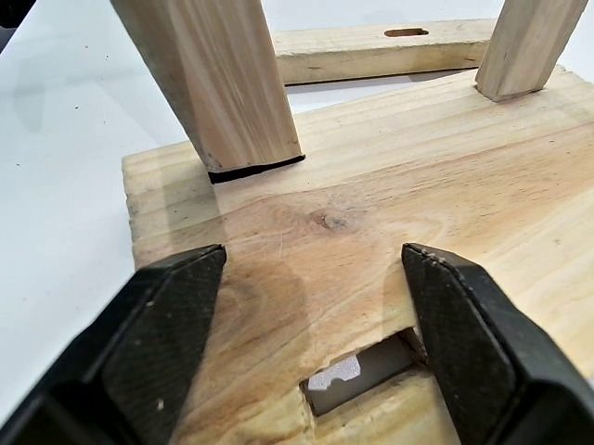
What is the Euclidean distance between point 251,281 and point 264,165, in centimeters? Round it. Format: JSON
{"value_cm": 6}
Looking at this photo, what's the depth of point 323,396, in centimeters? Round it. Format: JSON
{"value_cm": 9}
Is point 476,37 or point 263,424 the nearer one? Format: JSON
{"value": "point 263,424"}
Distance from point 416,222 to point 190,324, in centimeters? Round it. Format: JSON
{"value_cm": 9}
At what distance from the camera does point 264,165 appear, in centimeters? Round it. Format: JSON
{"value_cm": 13}
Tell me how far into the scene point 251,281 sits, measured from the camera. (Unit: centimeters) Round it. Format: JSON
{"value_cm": 10}
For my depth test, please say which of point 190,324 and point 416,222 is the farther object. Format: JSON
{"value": "point 416,222"}
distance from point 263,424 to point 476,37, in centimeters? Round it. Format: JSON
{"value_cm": 28}
